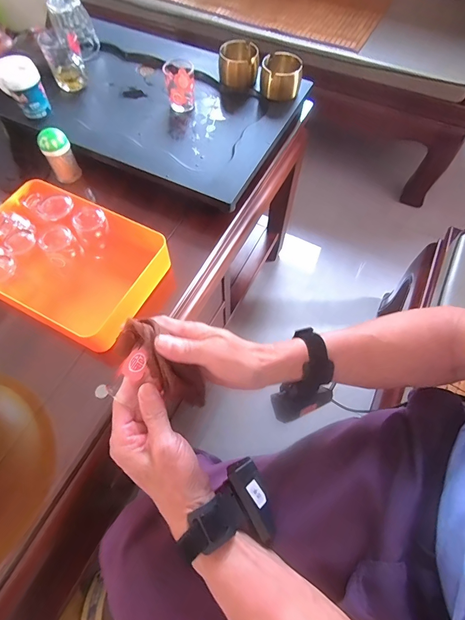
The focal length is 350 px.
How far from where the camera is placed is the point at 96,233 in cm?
52.7

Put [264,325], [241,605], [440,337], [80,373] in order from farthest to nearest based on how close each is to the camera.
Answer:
1. [264,325]
2. [80,373]
3. [440,337]
4. [241,605]

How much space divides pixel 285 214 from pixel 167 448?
871 millimetres

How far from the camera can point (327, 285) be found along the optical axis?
1.257m

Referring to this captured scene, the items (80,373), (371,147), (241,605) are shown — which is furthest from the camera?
(371,147)

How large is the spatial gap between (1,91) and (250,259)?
66.4 centimetres

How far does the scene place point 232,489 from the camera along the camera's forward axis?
1.084 ft

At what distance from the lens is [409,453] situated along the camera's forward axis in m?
0.373

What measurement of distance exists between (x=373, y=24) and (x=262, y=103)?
698 mm

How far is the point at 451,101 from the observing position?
3.300ft

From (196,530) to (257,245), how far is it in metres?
0.868

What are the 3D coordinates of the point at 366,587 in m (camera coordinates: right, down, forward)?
(0.126, 0.260, 0.321)

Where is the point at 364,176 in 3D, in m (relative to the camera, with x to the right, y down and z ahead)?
(0.508, -0.513, 1.335)

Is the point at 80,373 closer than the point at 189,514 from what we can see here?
No

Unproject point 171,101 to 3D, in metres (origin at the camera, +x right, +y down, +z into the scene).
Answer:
(-0.118, -0.402, 0.671)

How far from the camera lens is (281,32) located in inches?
43.35

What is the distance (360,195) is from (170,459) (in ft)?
4.364

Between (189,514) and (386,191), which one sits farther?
(386,191)

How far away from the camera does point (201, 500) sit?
0.315 m

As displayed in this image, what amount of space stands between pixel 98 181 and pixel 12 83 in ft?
0.635

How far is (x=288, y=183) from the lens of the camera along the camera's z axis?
0.958 meters

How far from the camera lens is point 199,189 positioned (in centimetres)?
56.8
